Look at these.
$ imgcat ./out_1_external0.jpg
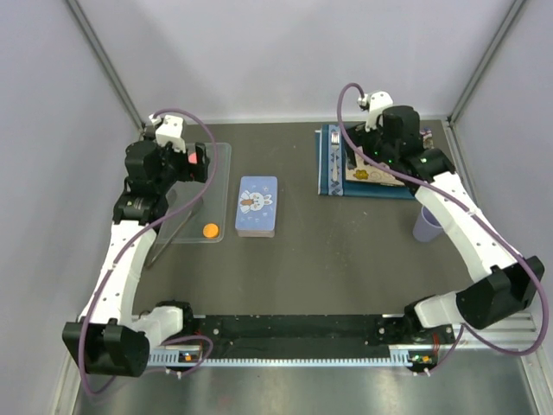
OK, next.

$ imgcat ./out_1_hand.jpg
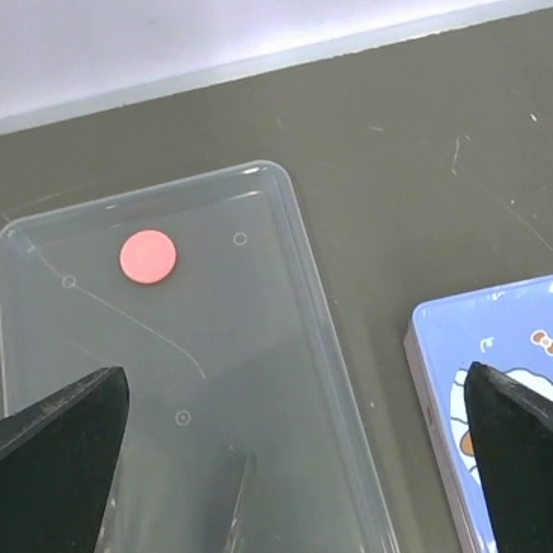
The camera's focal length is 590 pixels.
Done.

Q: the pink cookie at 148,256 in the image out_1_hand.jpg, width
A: 0.047 metres
